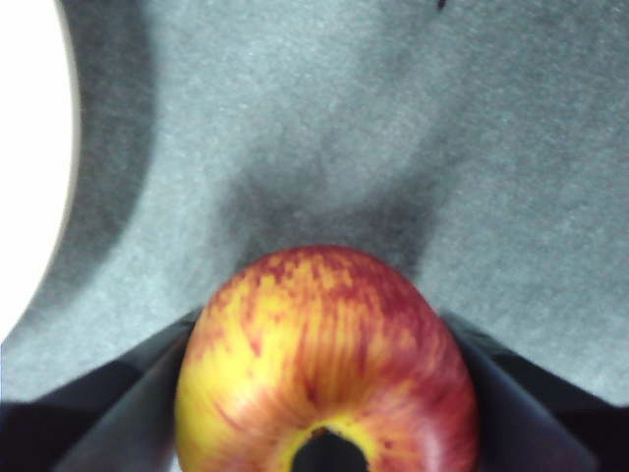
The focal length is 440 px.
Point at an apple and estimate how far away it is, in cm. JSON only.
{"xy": [317, 341], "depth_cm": 8.3}
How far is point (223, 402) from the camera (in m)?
0.082
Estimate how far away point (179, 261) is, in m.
0.144
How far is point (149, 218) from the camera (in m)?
0.142
